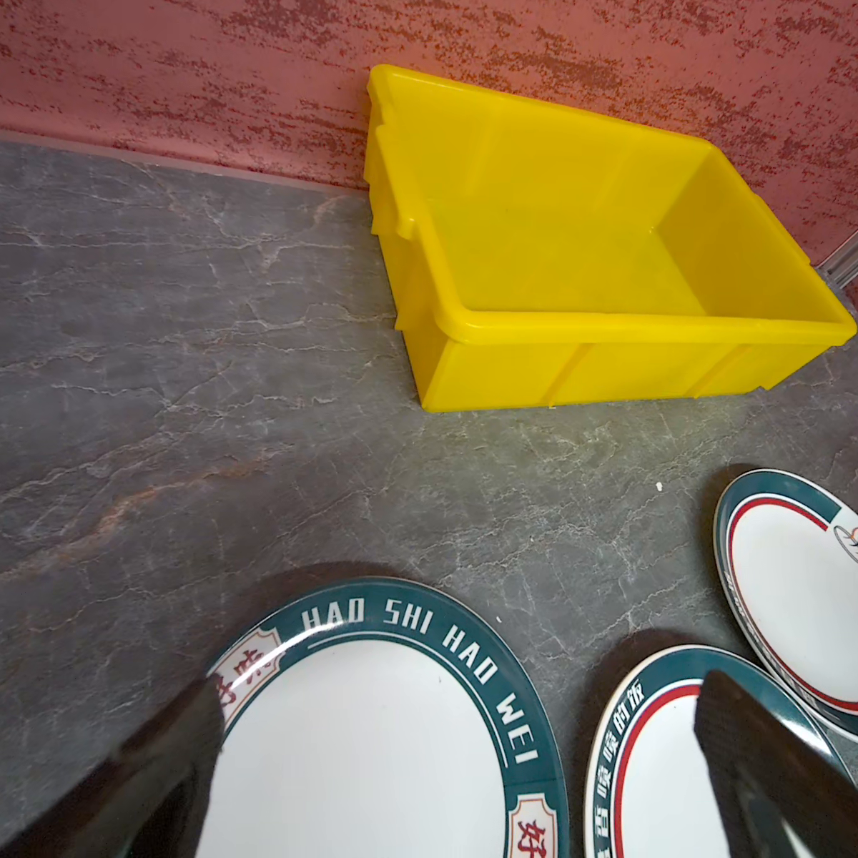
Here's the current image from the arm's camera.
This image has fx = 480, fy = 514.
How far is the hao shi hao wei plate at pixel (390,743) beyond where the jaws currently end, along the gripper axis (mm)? About 77 millimeters.
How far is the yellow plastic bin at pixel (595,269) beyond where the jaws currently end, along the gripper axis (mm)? About 427 millimeters.
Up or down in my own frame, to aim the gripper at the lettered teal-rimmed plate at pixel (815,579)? Down.
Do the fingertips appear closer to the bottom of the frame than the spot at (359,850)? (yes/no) No.
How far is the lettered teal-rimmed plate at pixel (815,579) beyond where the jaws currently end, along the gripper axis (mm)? About 215 millimeters.
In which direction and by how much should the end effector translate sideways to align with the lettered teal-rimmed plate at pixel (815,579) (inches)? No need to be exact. Right by 11 inches.
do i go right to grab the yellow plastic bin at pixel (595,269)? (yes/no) Yes.
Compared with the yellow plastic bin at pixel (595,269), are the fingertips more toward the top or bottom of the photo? Bottom.
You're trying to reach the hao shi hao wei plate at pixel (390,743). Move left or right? Left.
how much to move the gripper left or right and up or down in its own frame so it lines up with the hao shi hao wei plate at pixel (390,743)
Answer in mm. Left by 33 millimeters, then down by 139 millimeters.
